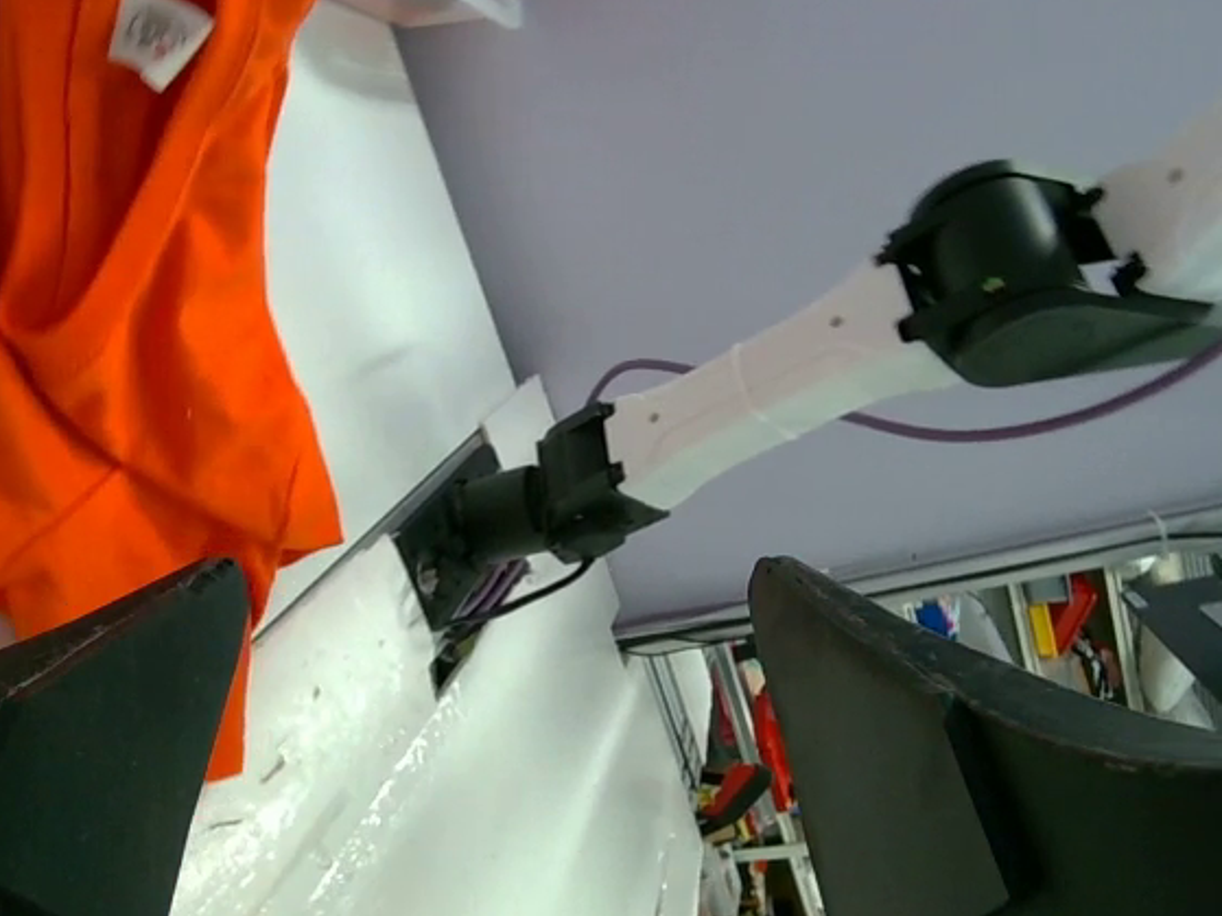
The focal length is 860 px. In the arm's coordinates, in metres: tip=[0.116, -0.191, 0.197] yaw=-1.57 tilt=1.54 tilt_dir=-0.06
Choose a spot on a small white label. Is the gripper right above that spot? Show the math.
Small white label: pixel (160, 29)
Spot straight below the gripper: left of the picture
Offset right in the picture ≈ -0.044 m (as if seen from straight overhead; perspective puts the point's pixel right of the landing spot)
Offset up in the picture ≈ 0.181 m
Picture right, in the arm's axes = (cos(yaw), sin(yaw)) = (cos(-1.57), sin(-1.57)) = (0.001, -1.000)
Picture up, in the arm's axes = (-sin(yaw), cos(yaw)) = (1.000, 0.001)
Move = offset right × picture right + offset up × picture up = -0.044 × (0.001, -1.000) + 0.181 × (1.000, 0.001) = (0.181, 0.044) m
Target = tip + move = (0.116, -0.191) + (0.181, 0.044) = (0.297, -0.147) m
Length of the move = √(0.181² + 0.044²) = 0.186 m
Lined up (within 0.02 m)? 0.186 ≥ 0.02, so no
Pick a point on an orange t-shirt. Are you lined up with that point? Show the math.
Orange t-shirt: pixel (64, 394)
Spot straight below the gripper: left of the picture
Offset right in the picture ≈ 0.013 m
Offset up in the picture ≈ 0.110 m
Picture right, in the arm's axes = (cos(yaw), sin(yaw)) = (cos(-1.57), sin(-1.57)) = (0.001, -1.000)
Picture up, in the arm's axes = (-sin(yaw), cos(yaw)) = (1.000, 0.001)
Move = offset right × picture right + offset up × picture up = 0.013 × (0.001, -1.000) + 0.110 × (1.000, 0.001) = (0.110, -0.013) m
Target = tip + move = (0.116, -0.191) + (0.110, -0.013) = (0.226, -0.204) m
Length of the move = √(0.110² + (-0.013)²) = 0.111 m
Lined up (within 0.02 m)? 0.111 ≥ 0.02, so no
